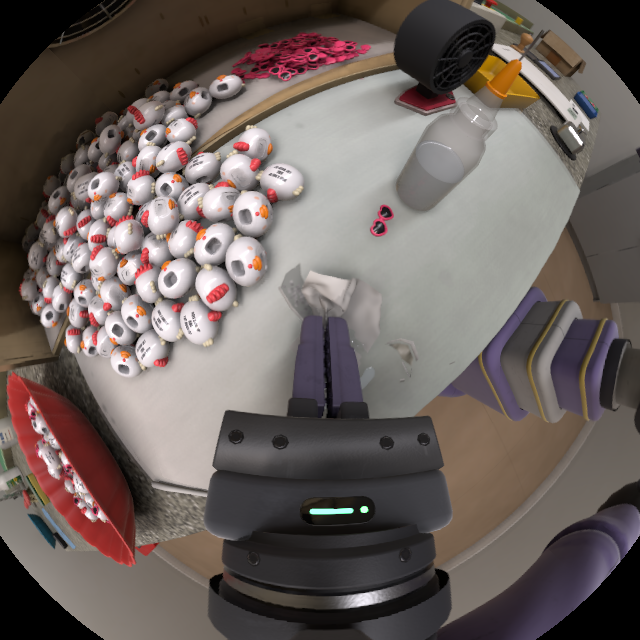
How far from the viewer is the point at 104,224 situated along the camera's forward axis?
0.11 meters

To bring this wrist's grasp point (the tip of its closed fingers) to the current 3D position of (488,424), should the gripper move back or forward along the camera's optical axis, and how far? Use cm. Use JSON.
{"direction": "forward", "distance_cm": 76.3}

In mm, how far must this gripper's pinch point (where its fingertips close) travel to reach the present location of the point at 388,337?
40

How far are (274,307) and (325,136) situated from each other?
5.13 inches

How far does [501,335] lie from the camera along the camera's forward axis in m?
0.37

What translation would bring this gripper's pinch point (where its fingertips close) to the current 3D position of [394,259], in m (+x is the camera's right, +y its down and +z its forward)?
(0.044, -0.041, 0.005)

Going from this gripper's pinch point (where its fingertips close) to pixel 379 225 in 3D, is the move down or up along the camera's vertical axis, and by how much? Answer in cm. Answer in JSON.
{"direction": "up", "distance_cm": 6.2}

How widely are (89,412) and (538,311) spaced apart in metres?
0.74

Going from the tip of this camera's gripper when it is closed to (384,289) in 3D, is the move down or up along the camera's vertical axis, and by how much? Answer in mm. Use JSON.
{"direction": "up", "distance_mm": 23}

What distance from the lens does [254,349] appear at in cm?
13.7

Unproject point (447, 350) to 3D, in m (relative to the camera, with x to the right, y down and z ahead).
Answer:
(0.084, 0.020, 0.136)

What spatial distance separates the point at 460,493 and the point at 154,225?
161.5 cm

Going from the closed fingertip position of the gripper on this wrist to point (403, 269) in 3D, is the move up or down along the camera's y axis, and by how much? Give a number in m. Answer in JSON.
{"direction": "up", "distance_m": 0.035}

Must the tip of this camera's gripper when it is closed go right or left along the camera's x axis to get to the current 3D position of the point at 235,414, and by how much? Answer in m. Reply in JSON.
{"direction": "left", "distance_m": 0.028}

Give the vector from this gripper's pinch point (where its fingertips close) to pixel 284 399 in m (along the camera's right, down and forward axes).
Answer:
(-0.024, 0.045, 0.008)

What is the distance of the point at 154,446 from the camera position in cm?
14.0

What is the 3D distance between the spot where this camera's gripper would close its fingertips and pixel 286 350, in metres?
0.03

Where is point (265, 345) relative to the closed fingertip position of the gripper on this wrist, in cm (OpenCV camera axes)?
(-3.5, 1.1, 0.7)

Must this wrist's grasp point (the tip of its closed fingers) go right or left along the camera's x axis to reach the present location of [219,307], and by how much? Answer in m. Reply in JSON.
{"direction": "left", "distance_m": 0.058}

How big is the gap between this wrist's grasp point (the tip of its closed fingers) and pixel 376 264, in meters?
0.05
